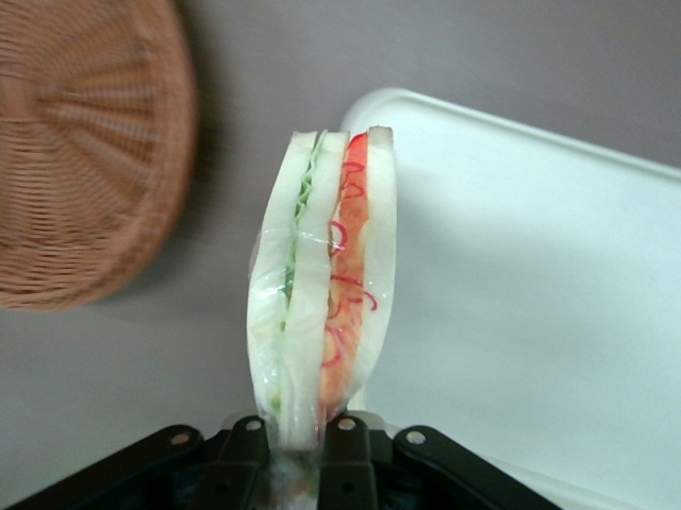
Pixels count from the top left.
- Estimate the distance that separates the sandwich seen at (321, 276) and point (44, 241). [millimetres]
- 299 millimeters
- I'd like the distance from the camera to the sandwich seen at (321, 276). [millimetres]
- 135 millimeters
- Which is at less depth: point (66, 335) or point (486, 273)?
- point (486, 273)
